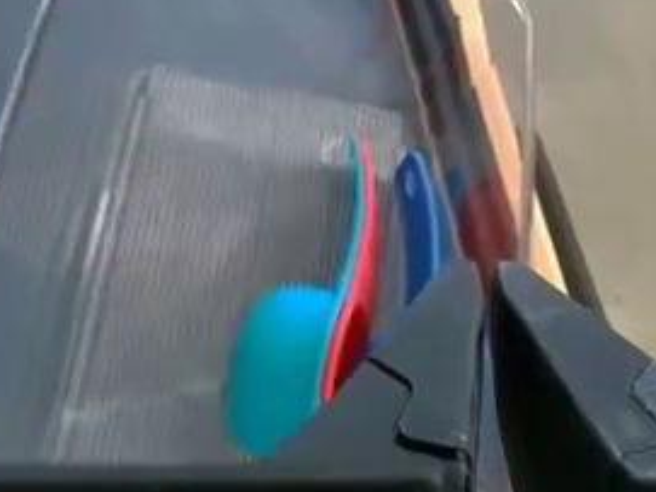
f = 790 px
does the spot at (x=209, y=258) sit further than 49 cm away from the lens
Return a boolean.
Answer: false
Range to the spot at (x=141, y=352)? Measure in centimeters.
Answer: The camera is 29.0 cm from the spot at (x=141, y=352).
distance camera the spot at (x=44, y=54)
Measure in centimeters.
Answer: Somewhere near 31.9 cm.
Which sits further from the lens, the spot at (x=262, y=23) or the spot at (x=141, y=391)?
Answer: Farther: the spot at (x=262, y=23)
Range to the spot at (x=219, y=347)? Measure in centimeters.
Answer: It's about 29.4 cm away.
